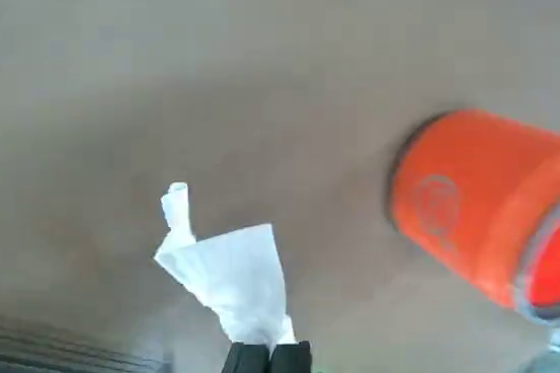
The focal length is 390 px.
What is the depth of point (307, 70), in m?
0.392
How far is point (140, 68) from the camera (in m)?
0.341
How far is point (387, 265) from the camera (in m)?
0.557
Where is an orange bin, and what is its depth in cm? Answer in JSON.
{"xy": [505, 199], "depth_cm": 34.8}
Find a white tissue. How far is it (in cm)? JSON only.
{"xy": [230, 271], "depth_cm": 15.7}
